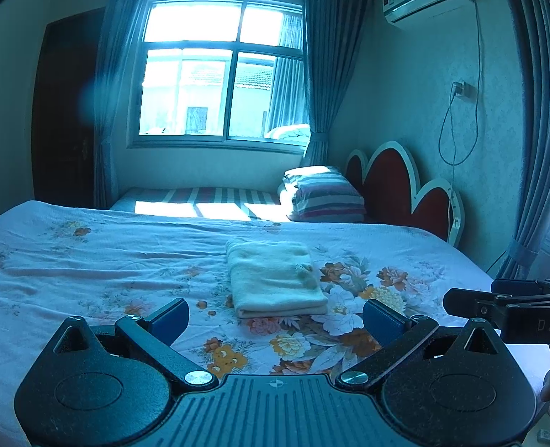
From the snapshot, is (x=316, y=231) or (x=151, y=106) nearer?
(x=316, y=231)

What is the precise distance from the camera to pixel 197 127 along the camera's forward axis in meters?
2.287

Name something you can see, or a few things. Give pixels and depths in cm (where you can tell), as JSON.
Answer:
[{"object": "pale cream garment", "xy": [273, 277], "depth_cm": 55.0}, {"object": "flowered bedsheet", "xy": [99, 261], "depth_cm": 55.1}, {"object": "window", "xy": [223, 73]}]

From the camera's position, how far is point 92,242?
2.074ft

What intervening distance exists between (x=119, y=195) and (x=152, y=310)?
6.878 ft

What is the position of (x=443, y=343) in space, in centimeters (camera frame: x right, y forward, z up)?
(6.2, 7.5, -4.3)

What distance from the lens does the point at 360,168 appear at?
2.170 meters

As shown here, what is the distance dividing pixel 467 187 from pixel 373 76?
4.579 feet

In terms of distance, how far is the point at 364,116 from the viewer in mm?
2156

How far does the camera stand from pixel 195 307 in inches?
18.35

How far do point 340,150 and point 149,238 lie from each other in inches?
81.26

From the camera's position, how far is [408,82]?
1525 millimetres

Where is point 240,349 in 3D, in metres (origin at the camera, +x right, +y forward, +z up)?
(-0.055, 0.390, -0.201)

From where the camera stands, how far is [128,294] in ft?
1.543

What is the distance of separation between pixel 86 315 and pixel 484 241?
150.6 centimetres

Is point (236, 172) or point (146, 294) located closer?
point (146, 294)

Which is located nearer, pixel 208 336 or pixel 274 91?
pixel 208 336

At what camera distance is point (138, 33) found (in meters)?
1.683
